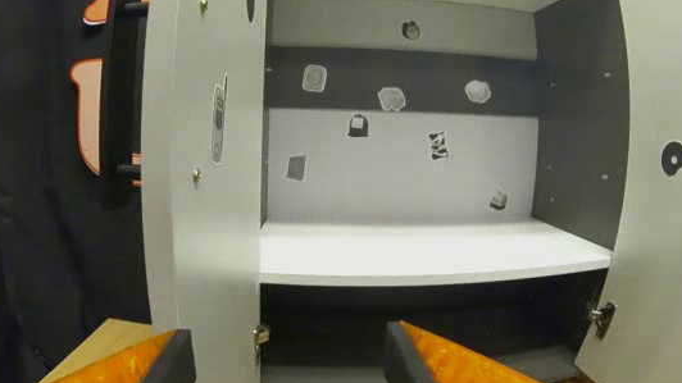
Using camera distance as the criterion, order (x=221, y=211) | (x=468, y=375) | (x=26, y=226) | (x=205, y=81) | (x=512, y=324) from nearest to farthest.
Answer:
(x=468, y=375) < (x=205, y=81) < (x=221, y=211) < (x=512, y=324) < (x=26, y=226)

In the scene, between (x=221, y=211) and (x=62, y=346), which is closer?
(x=221, y=211)

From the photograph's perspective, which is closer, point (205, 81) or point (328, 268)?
point (205, 81)

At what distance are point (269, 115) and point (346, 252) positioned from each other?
0.328m

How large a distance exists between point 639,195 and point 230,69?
1.678 ft

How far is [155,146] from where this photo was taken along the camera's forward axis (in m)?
0.172

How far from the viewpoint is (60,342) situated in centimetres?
90.0

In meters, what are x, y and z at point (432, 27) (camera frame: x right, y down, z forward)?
(0.182, -0.345, 0.706)

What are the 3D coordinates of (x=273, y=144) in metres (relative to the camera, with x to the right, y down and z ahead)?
(-0.119, -0.095, 0.716)

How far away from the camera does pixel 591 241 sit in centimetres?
55.9

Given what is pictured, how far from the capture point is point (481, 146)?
74.4cm

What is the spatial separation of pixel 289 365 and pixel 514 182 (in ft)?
1.811

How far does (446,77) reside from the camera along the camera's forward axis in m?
0.722

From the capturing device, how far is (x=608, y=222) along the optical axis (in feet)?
1.713

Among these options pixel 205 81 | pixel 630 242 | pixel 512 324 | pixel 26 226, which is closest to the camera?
pixel 205 81

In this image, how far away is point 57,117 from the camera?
826 millimetres

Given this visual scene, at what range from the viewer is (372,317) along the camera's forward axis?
71.5 cm

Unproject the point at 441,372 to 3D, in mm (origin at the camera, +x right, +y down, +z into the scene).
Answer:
(33, 65, 116)

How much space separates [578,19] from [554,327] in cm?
59.4

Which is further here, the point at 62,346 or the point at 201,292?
the point at 62,346

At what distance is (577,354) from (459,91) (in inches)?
22.33

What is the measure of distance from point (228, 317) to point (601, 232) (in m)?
0.541

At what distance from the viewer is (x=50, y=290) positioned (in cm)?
88.3
